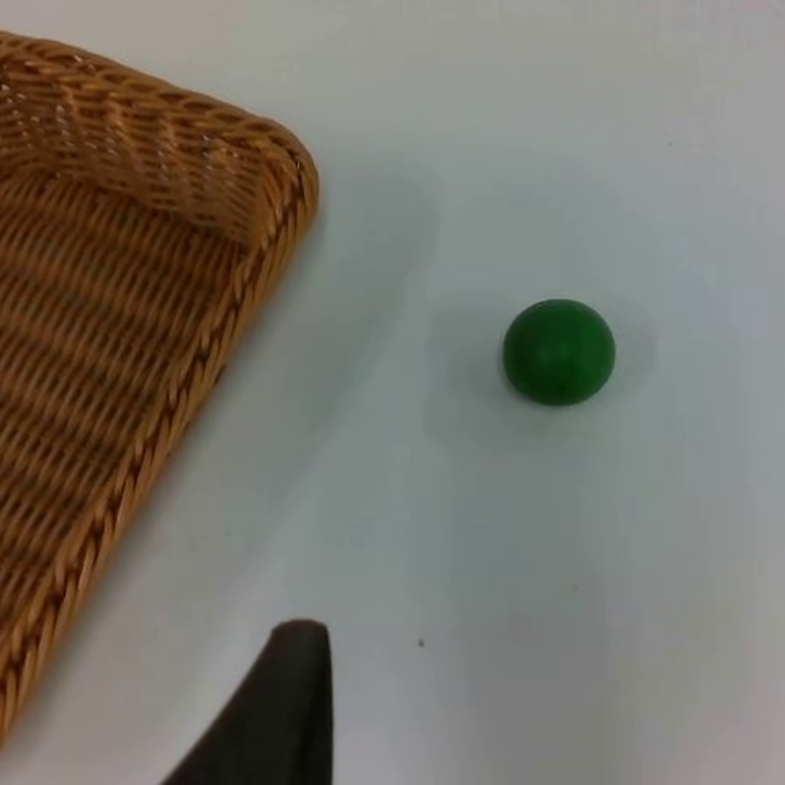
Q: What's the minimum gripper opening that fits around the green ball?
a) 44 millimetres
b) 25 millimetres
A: a) 44 millimetres
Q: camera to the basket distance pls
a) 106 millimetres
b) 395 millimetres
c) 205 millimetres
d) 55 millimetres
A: b) 395 millimetres
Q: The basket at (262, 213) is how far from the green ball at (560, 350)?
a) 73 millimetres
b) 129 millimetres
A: b) 129 millimetres
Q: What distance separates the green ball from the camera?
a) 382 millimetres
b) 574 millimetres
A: a) 382 millimetres
